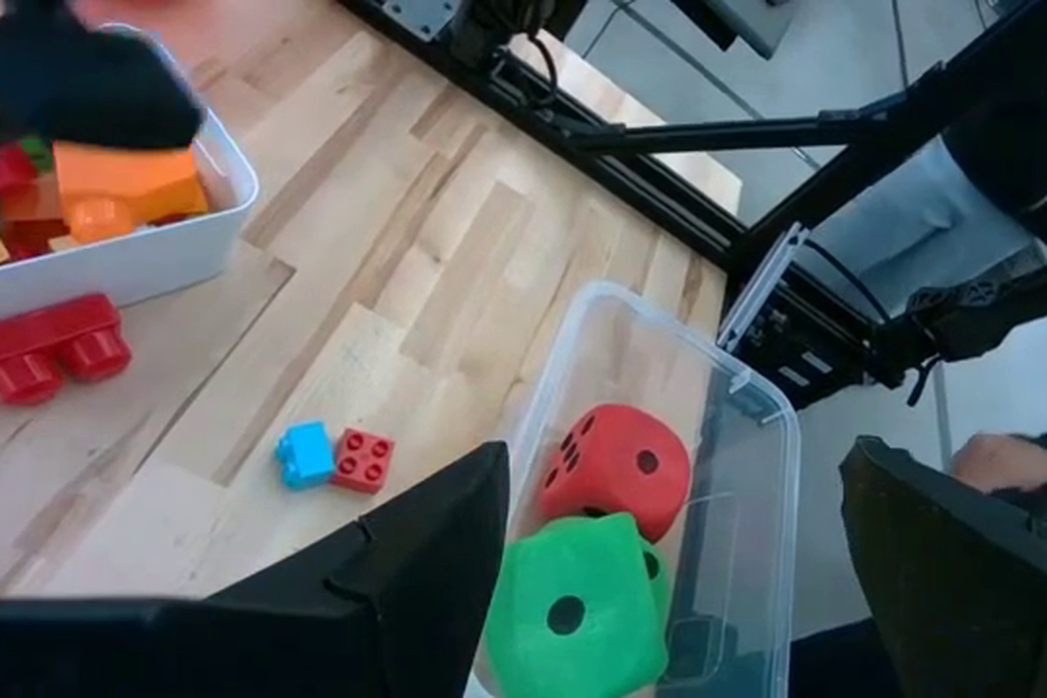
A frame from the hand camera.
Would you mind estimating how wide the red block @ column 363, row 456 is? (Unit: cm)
3.3
